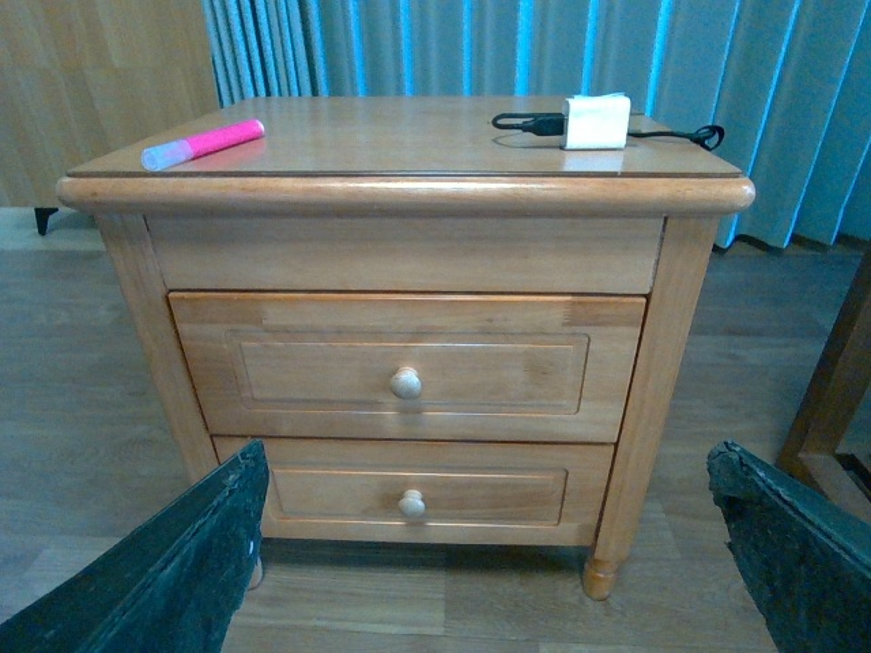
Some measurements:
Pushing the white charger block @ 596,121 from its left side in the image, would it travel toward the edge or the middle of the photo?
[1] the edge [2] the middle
[1] the edge
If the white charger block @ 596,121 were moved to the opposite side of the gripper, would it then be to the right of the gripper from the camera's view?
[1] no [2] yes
[1] no
